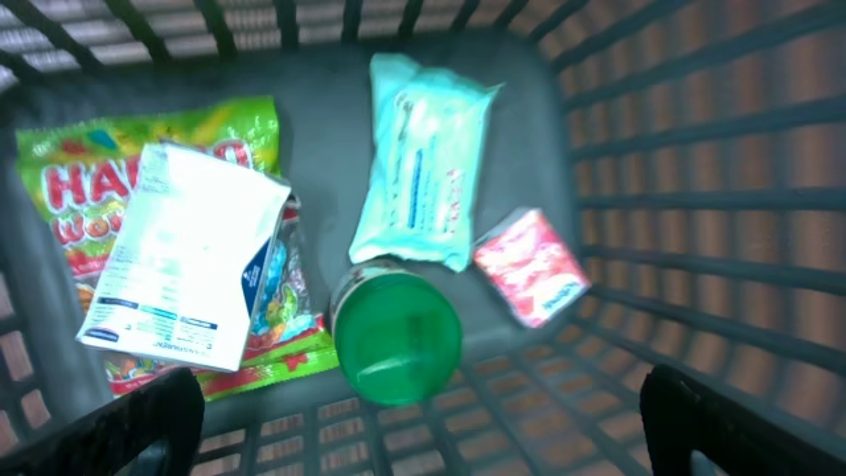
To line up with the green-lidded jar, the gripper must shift left.
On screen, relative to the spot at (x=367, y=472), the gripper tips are higher.
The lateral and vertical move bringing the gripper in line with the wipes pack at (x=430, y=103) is 0.4 centimetres right and 3.1 centimetres up.
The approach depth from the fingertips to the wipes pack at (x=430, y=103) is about 20.2 centimetres.
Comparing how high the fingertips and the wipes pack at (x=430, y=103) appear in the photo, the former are lower.
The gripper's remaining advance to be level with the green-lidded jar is 10.0 centimetres.
